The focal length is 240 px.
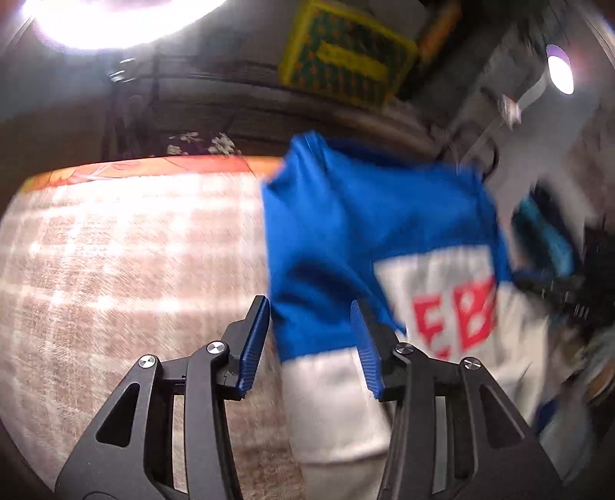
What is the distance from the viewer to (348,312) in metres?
0.125

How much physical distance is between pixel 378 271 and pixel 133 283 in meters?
0.145

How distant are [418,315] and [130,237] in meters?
0.185

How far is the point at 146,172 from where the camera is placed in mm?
138

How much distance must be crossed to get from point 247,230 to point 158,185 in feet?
0.245

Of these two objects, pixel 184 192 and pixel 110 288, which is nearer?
pixel 110 288

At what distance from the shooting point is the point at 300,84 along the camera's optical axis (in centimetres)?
52.6

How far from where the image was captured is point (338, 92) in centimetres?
56.2

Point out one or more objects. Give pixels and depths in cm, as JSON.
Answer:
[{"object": "checked bed cover", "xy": [134, 250], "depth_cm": 10.6}, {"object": "blue-and-white jacket", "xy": [365, 239], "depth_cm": 15.0}]

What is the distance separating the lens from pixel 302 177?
0.166 meters

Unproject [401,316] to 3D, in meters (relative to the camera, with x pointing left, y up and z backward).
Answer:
(-0.056, -0.044, -0.133)

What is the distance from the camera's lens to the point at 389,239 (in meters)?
0.157

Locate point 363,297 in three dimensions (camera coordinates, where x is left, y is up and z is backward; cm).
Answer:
(-3.0, -3.0, -12.7)

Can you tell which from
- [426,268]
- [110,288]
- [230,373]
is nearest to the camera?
[230,373]

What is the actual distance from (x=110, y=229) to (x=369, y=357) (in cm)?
15.6

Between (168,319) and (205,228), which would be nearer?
(168,319)

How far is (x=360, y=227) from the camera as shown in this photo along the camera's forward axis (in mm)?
151

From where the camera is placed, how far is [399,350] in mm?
72
